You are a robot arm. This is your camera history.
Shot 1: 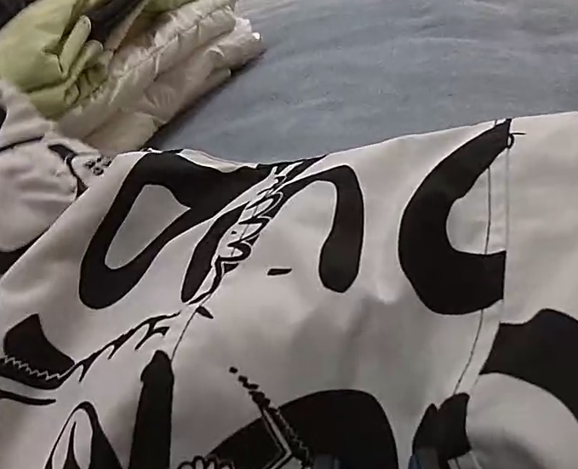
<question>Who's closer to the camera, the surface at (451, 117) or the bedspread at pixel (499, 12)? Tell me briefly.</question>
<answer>Should be the surface at (451, 117).</answer>
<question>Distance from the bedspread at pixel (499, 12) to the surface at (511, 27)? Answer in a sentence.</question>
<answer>They're about 0.052m apart.</answer>
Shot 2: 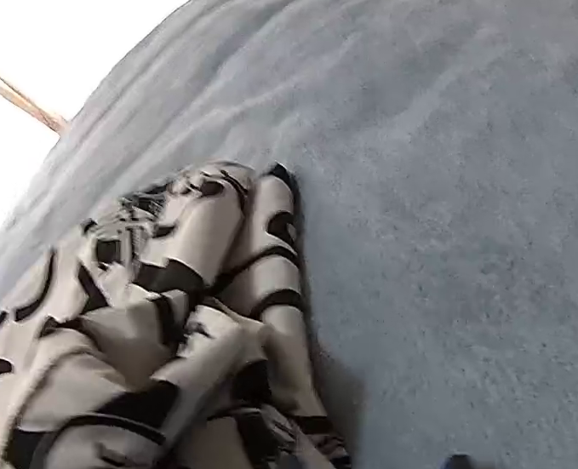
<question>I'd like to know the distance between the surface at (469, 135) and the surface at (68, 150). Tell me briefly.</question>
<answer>0.923m</answer>
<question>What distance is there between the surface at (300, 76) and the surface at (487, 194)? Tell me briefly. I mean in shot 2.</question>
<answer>~0.229m</answer>
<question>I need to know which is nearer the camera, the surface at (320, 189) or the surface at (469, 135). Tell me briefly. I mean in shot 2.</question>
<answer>Closer: the surface at (469, 135)</answer>
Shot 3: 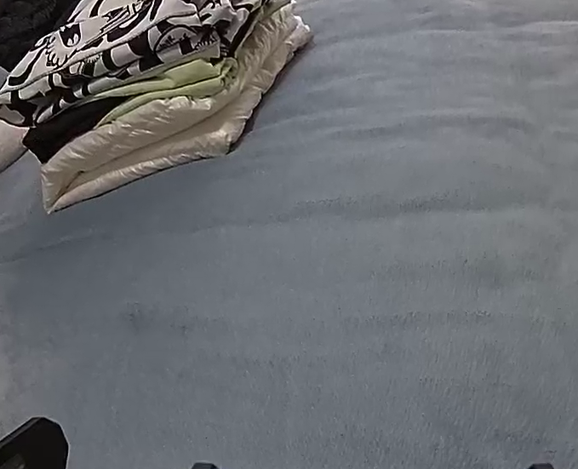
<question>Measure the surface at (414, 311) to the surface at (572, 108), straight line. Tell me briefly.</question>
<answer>0.251m</answer>
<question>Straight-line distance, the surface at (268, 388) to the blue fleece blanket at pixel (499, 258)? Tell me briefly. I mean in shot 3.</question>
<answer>About 0.157m apart.</answer>
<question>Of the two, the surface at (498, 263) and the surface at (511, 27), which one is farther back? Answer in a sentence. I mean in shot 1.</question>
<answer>The surface at (511, 27) is deeper.</answer>
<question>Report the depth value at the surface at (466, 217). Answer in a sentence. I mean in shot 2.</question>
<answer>Its depth is about 0.178m.</answer>
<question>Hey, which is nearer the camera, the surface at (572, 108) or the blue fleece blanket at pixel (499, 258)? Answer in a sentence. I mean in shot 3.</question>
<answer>I'd say the blue fleece blanket at pixel (499, 258).</answer>
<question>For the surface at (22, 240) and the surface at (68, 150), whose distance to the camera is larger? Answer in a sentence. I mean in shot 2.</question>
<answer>The surface at (68, 150) is more distant.</answer>
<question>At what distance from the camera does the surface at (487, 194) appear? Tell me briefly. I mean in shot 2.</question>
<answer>0.178m, roughly.</answer>
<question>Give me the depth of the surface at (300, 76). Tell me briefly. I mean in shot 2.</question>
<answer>0.373m or so.</answer>
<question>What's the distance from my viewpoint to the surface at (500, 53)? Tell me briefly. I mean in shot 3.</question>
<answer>Roughly 0.499m from the viewpoint.</answer>
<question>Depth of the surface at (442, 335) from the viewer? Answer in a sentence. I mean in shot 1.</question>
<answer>It's roughly 0.118m from the lens.</answer>
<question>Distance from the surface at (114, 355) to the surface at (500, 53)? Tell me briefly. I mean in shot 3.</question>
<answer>approx 0.467m</answer>
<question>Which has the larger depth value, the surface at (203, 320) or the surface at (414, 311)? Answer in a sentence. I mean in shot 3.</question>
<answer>The surface at (203, 320) lies farther out.</answer>
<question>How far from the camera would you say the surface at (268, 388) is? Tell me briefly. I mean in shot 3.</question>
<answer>About 0.281m from the camera.</answer>
